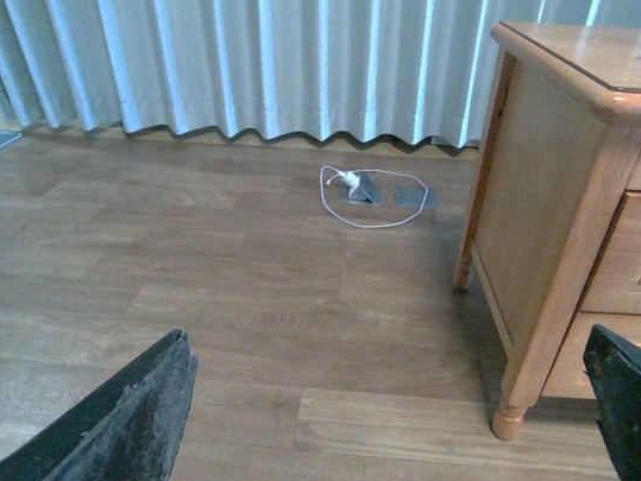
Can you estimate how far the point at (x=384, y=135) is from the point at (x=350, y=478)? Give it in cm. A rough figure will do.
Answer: 131 cm.
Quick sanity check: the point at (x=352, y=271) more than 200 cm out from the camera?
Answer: No.
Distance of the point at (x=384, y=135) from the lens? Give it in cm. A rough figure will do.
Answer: 172 cm.
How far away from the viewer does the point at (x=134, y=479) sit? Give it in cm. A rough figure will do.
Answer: 8 cm.
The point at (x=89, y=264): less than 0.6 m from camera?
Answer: No.
